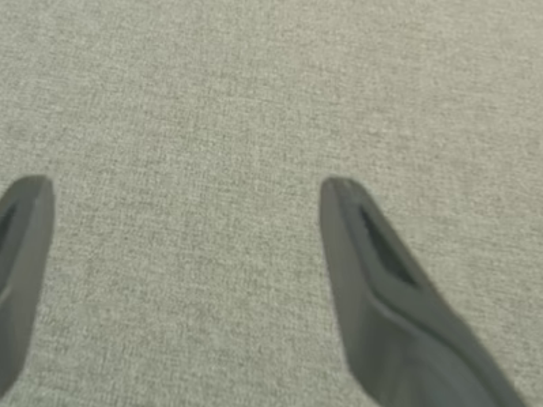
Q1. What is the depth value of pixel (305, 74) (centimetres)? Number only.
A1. 26.8

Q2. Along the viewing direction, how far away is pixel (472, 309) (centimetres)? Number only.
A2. 20.9

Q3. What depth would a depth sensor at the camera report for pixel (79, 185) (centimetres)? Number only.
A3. 20.4

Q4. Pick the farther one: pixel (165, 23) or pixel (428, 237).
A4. pixel (165, 23)

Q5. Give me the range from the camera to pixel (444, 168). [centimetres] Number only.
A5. 24.8

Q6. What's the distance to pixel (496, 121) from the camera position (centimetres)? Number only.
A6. 27.5

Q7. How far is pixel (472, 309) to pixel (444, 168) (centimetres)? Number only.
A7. 5.9

